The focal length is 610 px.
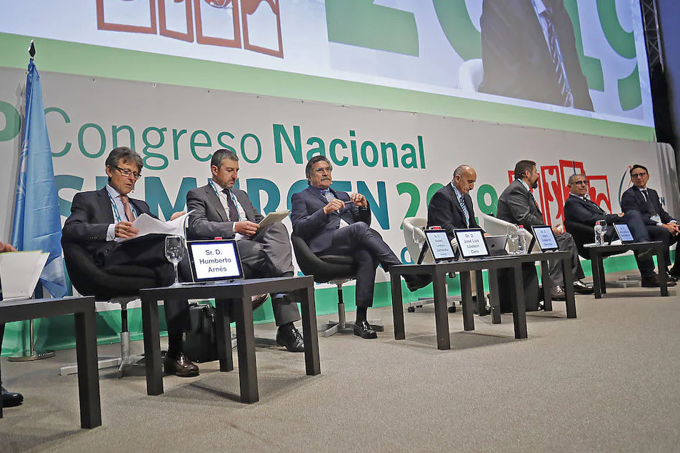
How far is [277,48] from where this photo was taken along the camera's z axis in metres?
4.80

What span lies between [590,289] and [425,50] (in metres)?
2.67

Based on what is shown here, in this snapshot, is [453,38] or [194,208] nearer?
[194,208]

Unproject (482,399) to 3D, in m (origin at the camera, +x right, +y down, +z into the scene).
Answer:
(0.43, 0.52, 1.86)

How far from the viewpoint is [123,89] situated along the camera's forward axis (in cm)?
400

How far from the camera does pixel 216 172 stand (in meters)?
3.33

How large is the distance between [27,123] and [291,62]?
83.8 inches

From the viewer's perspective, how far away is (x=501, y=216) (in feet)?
16.1

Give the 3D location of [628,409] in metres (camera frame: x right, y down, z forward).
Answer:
(0.76, 0.48, 1.64)

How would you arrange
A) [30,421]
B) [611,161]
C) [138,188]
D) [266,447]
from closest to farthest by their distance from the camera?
1. [266,447]
2. [30,421]
3. [138,188]
4. [611,161]

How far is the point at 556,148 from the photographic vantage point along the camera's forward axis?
6.89 metres

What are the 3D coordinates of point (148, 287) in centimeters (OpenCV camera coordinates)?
(-85, 27, 264)

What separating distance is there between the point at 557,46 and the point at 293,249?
15.4ft

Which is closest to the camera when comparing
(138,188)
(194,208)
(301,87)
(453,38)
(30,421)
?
(30,421)

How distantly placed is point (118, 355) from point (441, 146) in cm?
369

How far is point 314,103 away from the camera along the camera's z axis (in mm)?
4936

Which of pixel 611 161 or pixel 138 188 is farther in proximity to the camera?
pixel 611 161

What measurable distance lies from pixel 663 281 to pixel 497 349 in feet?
8.53

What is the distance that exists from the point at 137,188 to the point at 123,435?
2.57 metres

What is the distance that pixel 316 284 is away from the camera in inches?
185

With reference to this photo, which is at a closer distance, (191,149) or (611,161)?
(191,149)

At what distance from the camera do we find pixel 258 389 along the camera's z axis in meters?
2.15

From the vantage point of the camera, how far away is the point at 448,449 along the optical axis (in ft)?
4.53
